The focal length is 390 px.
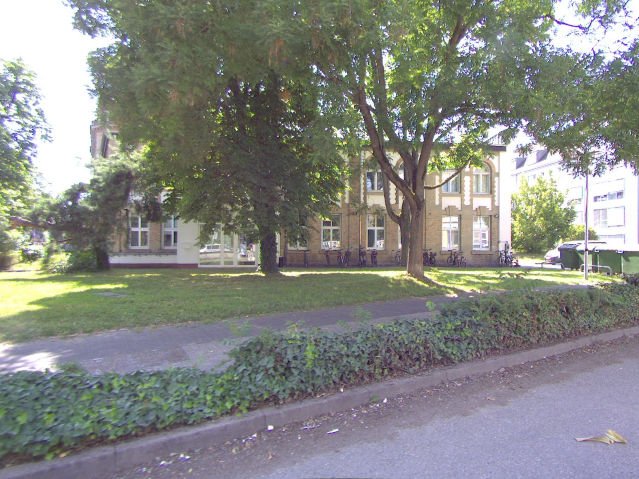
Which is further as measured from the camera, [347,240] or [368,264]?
[347,240]

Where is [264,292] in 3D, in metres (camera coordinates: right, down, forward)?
(-1.32, 1.25, 9.80)

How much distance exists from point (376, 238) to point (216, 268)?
13.7 metres

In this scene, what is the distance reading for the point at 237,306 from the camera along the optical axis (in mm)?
7772

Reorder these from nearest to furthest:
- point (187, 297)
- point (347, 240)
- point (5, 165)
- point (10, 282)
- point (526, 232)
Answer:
1. point (187, 297)
2. point (10, 282)
3. point (347, 240)
4. point (5, 165)
5. point (526, 232)

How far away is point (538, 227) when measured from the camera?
38433 millimetres

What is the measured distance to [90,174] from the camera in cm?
1669

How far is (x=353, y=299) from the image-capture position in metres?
8.81

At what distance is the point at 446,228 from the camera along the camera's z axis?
2600cm

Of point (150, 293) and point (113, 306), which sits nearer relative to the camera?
point (113, 306)

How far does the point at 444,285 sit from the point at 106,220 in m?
14.5

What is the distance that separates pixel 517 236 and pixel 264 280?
34.7m

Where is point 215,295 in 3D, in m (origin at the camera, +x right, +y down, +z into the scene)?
(-2.38, 1.25, 9.22)

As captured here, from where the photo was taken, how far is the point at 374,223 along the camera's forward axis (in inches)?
1145

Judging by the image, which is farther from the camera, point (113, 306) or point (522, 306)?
point (113, 306)

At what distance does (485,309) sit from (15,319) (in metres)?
7.43

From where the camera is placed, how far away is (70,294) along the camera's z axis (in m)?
9.92

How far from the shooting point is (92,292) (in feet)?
34.0

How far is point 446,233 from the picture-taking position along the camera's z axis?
25994 millimetres

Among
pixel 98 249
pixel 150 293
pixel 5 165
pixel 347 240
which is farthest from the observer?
pixel 5 165

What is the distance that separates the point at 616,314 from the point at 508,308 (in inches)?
109

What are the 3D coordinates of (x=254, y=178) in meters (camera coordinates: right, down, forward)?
(-1.91, -1.74, 11.88)

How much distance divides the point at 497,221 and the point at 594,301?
68.6ft
